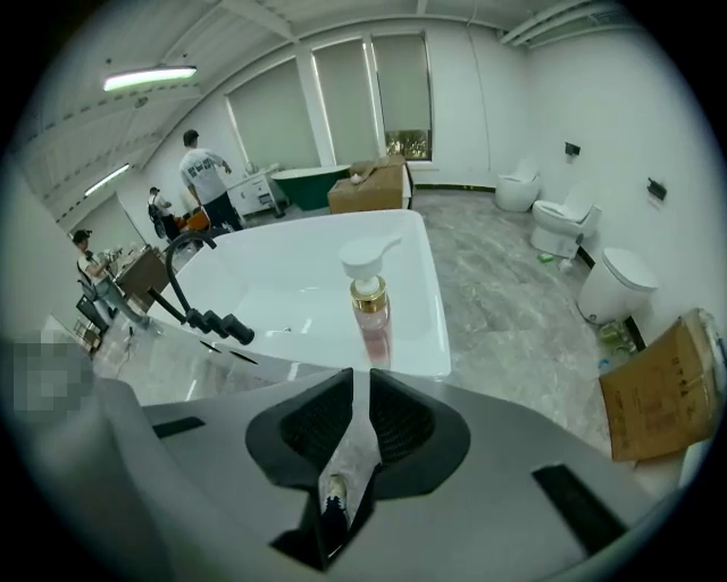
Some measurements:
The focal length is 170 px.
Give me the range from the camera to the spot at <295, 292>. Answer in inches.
The spot at <295, 292> sits about 41.7 in away.
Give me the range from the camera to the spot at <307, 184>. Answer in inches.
The spot at <307, 184> sits about 84.0 in away.
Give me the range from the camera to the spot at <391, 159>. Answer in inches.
The spot at <391, 159> sits about 58.3 in away.
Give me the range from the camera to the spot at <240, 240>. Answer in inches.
The spot at <240, 240> sits about 37.8 in away.
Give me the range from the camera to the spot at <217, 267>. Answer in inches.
The spot at <217, 267> sits about 37.5 in away.
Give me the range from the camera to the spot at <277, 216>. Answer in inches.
The spot at <277, 216> sits about 99.4 in away.
